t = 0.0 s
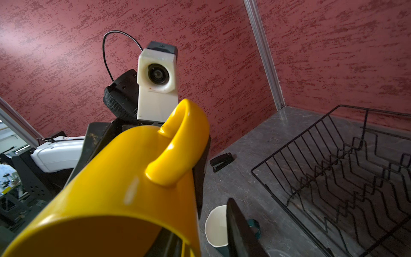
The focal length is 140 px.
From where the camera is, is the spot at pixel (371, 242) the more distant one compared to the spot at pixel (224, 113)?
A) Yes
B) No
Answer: B) No
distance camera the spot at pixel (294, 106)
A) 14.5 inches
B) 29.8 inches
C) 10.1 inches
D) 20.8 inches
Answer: B) 29.8 inches
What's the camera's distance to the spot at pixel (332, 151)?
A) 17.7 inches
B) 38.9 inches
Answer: A) 17.7 inches
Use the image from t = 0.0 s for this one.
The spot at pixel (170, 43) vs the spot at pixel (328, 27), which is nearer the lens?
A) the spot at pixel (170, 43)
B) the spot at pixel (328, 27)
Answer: B) the spot at pixel (328, 27)
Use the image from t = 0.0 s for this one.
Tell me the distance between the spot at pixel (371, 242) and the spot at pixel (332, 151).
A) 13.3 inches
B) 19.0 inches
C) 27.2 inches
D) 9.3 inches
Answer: D) 9.3 inches
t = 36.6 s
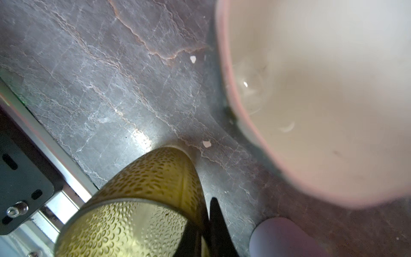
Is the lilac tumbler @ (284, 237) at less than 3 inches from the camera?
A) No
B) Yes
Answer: A) No
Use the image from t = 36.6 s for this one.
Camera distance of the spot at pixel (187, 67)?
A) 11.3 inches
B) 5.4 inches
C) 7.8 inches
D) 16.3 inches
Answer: B) 5.4 inches
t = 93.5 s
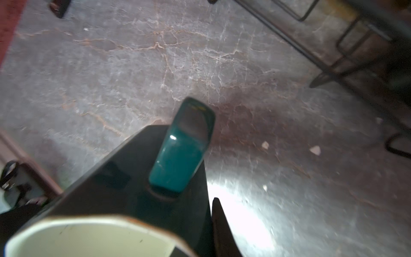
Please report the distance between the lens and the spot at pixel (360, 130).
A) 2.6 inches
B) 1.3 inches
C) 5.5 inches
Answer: C) 5.5 inches
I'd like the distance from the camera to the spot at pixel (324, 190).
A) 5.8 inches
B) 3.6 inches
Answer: A) 5.8 inches
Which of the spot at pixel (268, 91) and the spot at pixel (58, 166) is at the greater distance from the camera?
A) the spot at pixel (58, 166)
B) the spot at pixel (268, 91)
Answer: A) the spot at pixel (58, 166)
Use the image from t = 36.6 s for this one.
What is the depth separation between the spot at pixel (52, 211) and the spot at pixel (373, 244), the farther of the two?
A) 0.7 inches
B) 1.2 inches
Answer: B) 1.2 inches
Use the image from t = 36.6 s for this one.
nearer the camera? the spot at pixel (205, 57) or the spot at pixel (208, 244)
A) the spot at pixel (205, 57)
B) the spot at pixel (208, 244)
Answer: B) the spot at pixel (208, 244)
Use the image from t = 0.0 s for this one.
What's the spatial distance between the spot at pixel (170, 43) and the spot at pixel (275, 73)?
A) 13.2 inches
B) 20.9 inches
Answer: B) 20.9 inches
